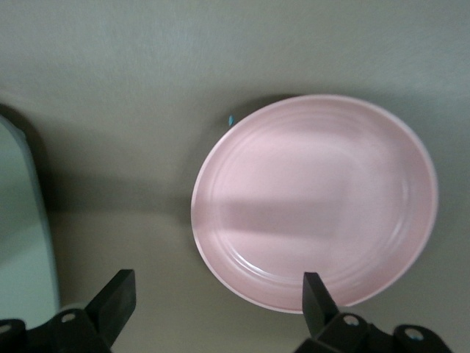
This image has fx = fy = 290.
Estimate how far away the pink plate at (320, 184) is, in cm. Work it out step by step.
True span ≈ 21.2 cm
Opposite edges: (191, 221), (436, 183)
Span in pixels = √((436 − 191)² + (221 − 183)²) = 248 px
Depth = focal length × true span / span in pixels = 290 × 21.2 / 248 = 24.8 cm
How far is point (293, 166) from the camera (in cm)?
24.5
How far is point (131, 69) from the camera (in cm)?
22.2
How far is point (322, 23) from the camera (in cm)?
20.9
